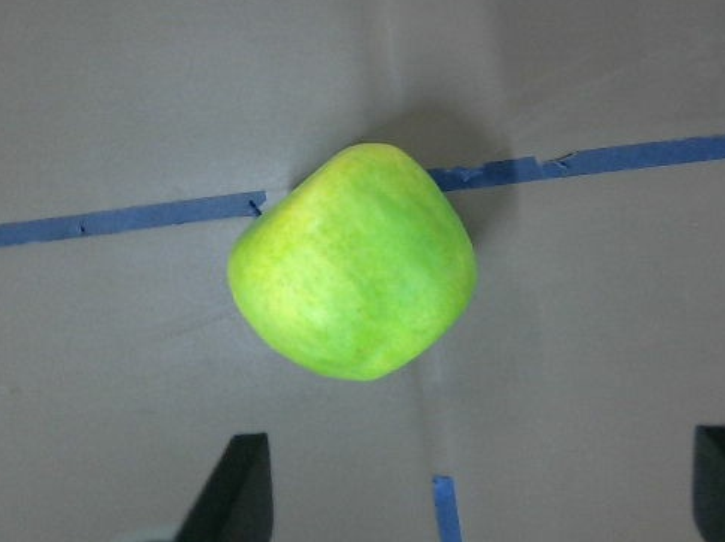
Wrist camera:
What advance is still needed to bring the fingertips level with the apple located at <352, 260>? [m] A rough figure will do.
0.06
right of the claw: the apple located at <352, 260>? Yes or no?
No
